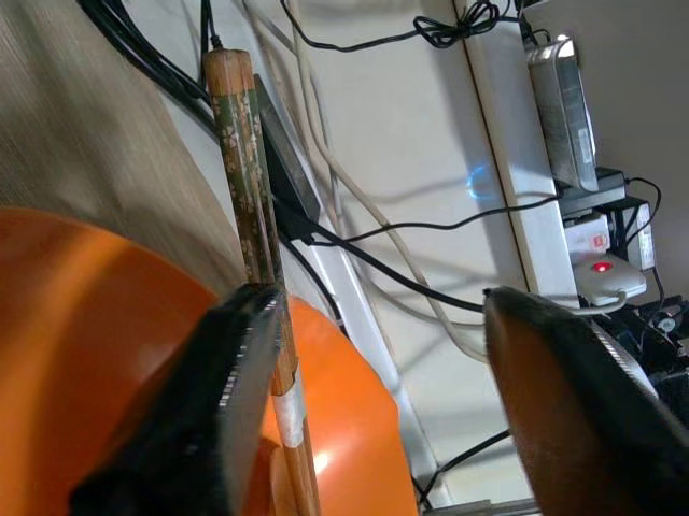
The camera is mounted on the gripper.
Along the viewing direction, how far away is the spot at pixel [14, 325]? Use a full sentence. Measured from the camera, the spot at pixel [14, 325] is 4.6 inches away.
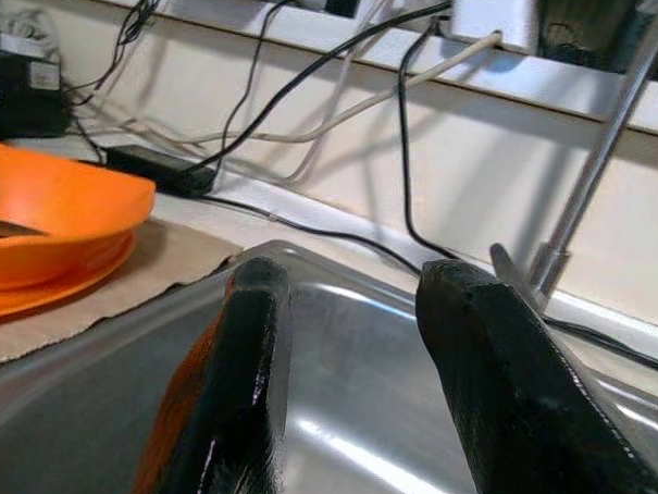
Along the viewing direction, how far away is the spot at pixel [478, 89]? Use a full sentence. Measured from the camera, the spot at pixel [478, 89] is 16.6 inches away.
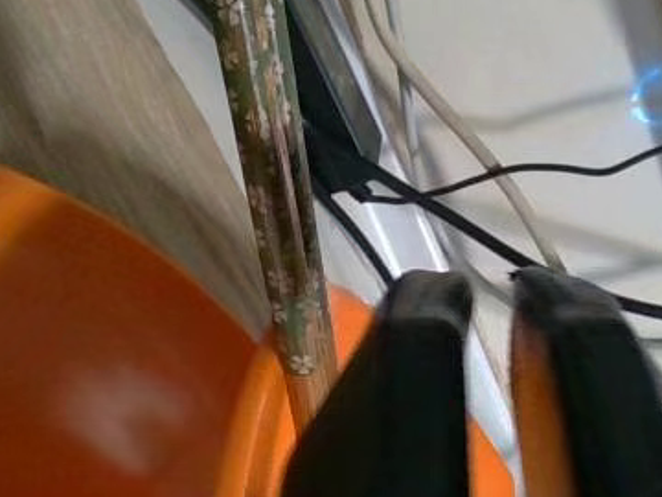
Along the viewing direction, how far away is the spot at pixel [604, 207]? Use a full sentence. Measured from the camera, the spot at pixel [604, 207] is 16.7 inches away.
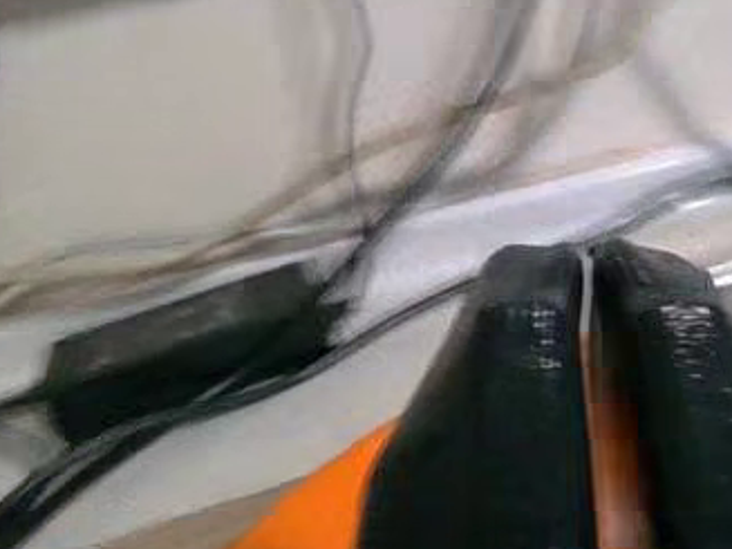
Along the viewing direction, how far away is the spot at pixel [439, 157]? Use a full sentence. Measured from the camera, the spot at pixel [439, 157] is 18.7 inches away.
